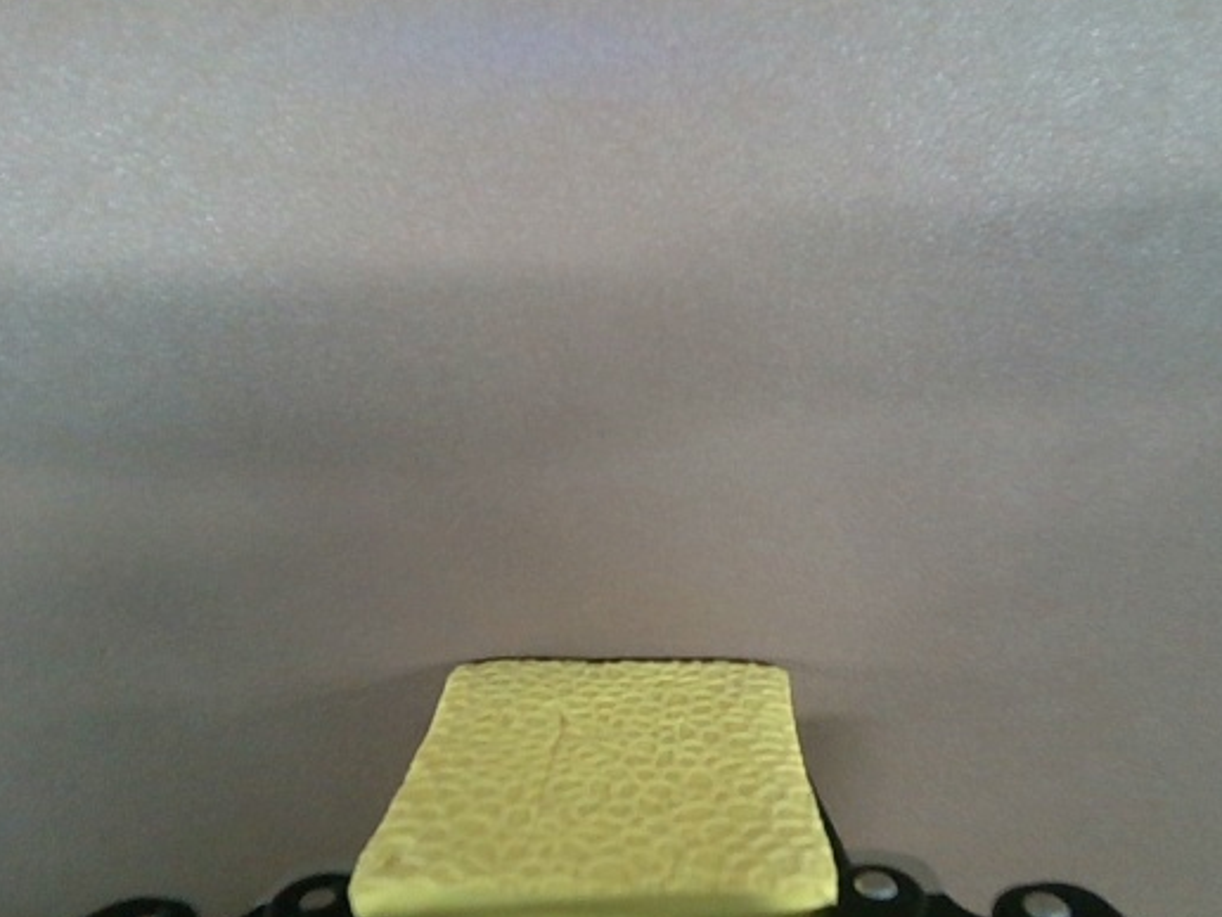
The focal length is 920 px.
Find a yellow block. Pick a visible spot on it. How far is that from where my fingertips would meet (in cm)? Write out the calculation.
Where the fingertips would meet: pixel (617, 794), depth ~ 16.4 cm
Yellow block: pixel (602, 849), depth ~ 11.0 cm
Forward = object depth - fingertip depth = 11.0 - 16.4 = -5.4 cm
Right of the fingertips ~ 0.2 cm
Down from the fingertips ~ -1.3 cm
Straight-line distance = sqrt(forward**2 + right**2 + down**2) = sqrt((-5.4)**2 + 0.2**2 + (-1.3)**2) = 5.6 cm
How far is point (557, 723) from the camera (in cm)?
14.1
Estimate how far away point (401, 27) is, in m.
0.136
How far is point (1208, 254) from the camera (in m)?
0.147
